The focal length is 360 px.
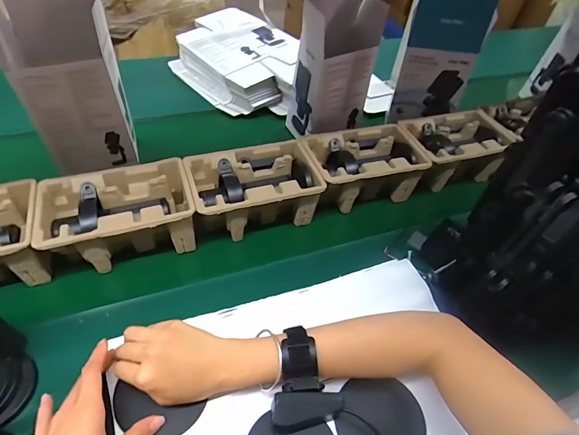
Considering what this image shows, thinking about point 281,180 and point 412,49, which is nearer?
point 281,180

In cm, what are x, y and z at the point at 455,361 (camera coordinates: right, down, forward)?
(15.4, 13.3, 33.4)

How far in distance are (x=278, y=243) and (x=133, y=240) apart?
0.870 ft

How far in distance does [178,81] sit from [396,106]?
2.001ft

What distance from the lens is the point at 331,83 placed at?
2.407ft

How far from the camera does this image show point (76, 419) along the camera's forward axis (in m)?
0.301

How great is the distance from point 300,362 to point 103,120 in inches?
22.93

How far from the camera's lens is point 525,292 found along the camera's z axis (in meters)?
0.512

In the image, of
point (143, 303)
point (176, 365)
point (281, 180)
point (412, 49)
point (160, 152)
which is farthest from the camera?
point (160, 152)

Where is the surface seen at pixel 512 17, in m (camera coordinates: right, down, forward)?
(1.305, -1.169, 2.114)

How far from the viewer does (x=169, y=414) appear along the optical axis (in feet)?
1.196

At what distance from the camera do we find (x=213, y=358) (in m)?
0.354

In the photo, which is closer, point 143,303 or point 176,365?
point 176,365

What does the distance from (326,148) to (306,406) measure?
48.9 centimetres

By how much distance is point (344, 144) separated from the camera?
0.719 m

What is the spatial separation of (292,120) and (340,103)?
0.428 feet

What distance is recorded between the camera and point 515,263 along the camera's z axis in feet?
1.368

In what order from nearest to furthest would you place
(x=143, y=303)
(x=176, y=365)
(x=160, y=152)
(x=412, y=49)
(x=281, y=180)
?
1. (x=176, y=365)
2. (x=143, y=303)
3. (x=281, y=180)
4. (x=412, y=49)
5. (x=160, y=152)

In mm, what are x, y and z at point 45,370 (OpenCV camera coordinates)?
(-327, 205, 485)

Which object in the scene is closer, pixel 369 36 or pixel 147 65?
pixel 369 36

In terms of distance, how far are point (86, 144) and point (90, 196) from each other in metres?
0.169

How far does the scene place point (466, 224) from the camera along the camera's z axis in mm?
666

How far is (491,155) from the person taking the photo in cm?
72.5
